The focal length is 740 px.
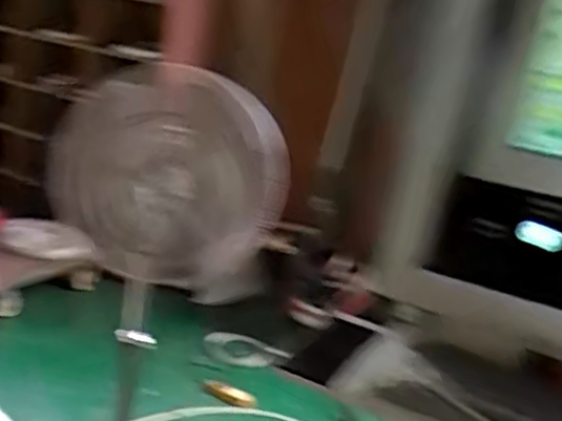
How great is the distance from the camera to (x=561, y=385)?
2.973ft

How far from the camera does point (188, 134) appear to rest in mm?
1670

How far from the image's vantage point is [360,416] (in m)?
2.610

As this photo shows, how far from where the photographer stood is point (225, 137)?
1.658 m

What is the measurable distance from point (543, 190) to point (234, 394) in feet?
6.592

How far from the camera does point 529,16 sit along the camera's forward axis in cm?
94.0

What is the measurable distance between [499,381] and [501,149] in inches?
10.92

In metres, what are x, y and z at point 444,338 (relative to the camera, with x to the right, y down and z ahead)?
(0.200, 0.163, 0.961)

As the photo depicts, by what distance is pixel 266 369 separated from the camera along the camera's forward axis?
2891mm

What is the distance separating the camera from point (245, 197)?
5.423 feet

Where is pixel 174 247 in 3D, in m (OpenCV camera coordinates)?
(-0.249, 0.085, 1.713)

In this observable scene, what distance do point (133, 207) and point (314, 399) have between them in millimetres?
1285

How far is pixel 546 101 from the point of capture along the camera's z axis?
919 millimetres

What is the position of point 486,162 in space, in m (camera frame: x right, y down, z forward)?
(0.241, -0.054, 0.967)

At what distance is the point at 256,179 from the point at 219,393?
132.0 centimetres

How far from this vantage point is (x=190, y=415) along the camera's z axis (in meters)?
2.522
